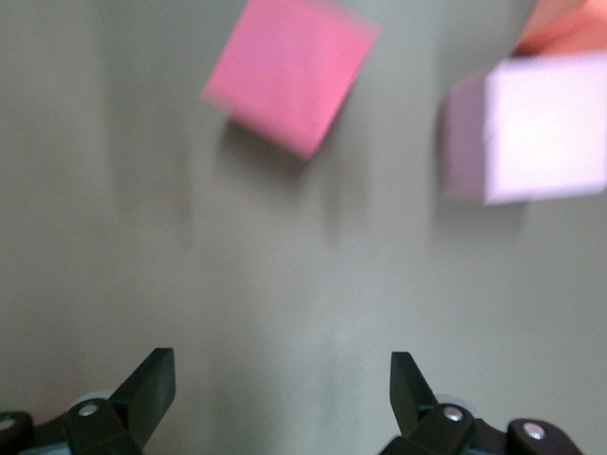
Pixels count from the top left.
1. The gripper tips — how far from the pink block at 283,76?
The fingertips are 13.6 centimetres from the pink block at 283,76.
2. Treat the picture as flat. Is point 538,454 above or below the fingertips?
In the picture, point 538,454 is below the fingertips.
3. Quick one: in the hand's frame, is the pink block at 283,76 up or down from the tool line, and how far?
In the gripper's frame, the vertical correction needed to align with the pink block at 283,76 is 13.4 centimetres up.
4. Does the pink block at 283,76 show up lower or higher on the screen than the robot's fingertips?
The pink block at 283,76 is higher in the photo.
